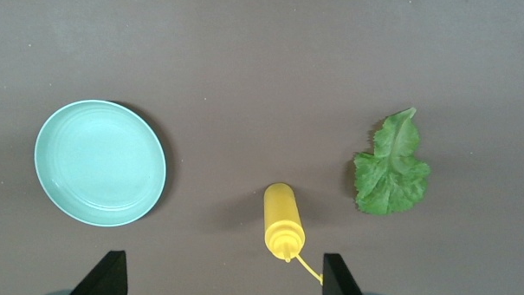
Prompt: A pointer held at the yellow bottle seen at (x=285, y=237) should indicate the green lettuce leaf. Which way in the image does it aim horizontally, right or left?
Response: right

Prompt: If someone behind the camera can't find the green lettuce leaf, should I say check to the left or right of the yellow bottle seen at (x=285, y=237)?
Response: right

